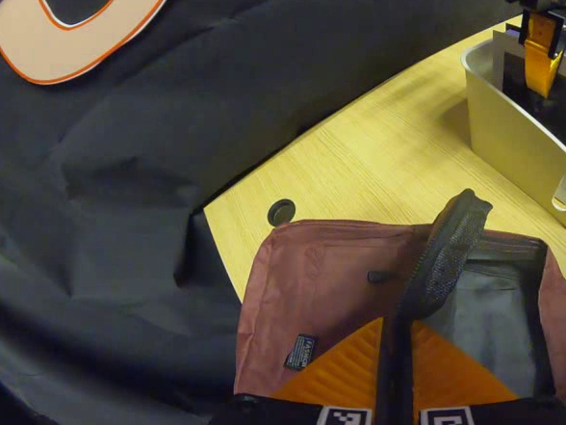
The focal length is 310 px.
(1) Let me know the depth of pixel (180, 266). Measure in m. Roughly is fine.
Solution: Its depth is about 0.55 m.
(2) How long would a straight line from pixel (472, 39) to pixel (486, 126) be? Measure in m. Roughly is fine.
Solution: My estimate is 0.42 m.
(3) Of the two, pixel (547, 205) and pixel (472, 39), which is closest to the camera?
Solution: Pixel (547, 205) is in front.
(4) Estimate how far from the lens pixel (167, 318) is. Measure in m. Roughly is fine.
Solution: Close to 0.50 m.
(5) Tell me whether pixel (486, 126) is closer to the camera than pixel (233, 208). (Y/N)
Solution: Y
